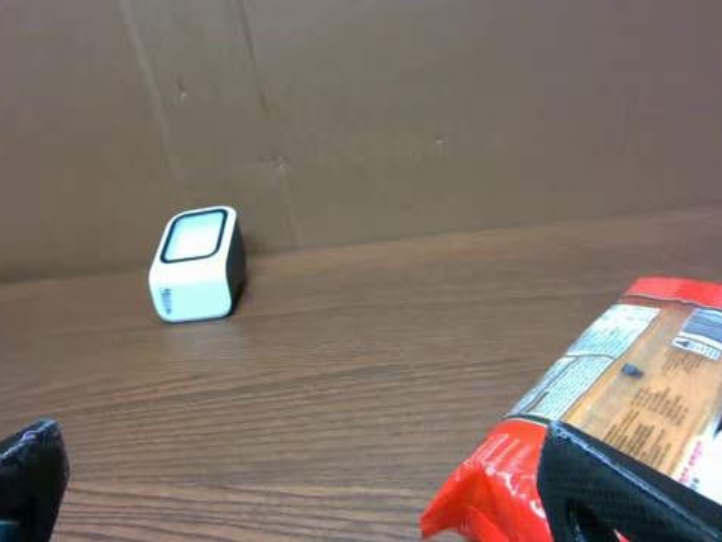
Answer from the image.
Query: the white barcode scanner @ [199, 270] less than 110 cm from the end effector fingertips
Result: Yes
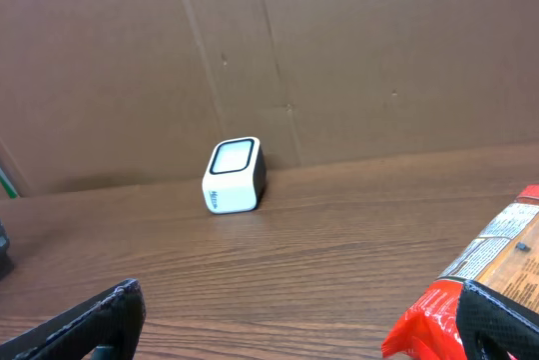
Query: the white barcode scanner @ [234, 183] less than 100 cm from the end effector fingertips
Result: Yes
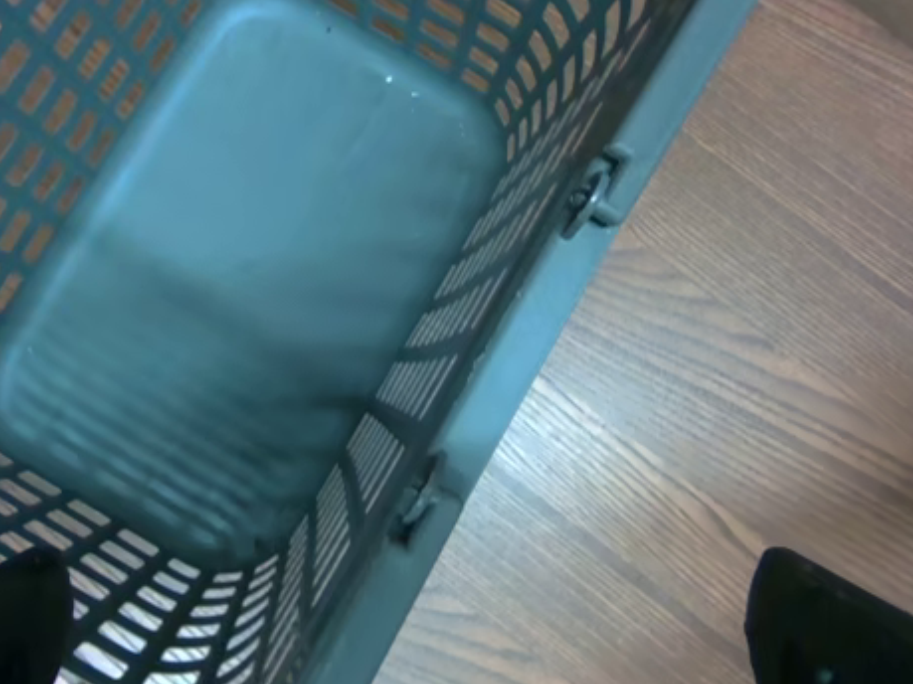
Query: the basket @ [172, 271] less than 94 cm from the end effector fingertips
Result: Yes
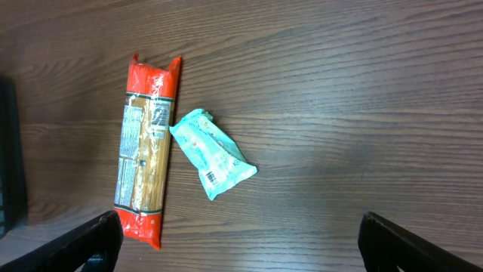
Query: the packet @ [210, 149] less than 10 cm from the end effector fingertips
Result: No
